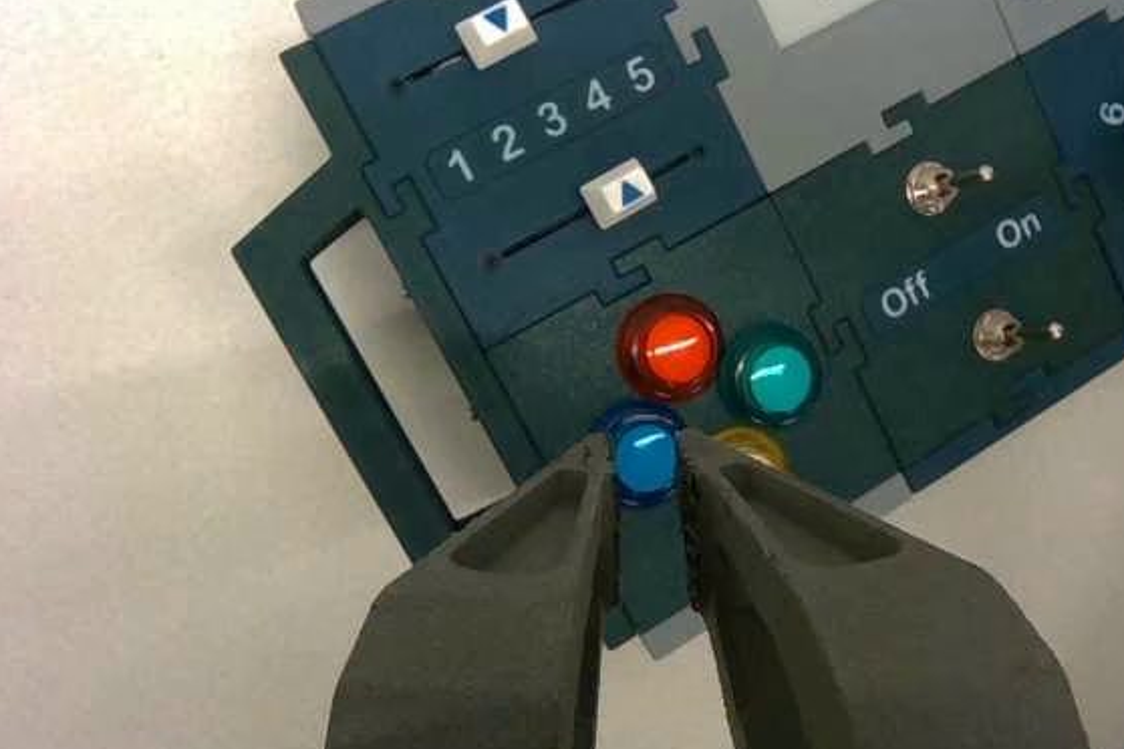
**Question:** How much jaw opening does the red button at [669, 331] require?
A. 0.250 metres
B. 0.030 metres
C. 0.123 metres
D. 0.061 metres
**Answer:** B

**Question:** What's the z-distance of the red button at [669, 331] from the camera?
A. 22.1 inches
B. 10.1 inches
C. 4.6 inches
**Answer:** B

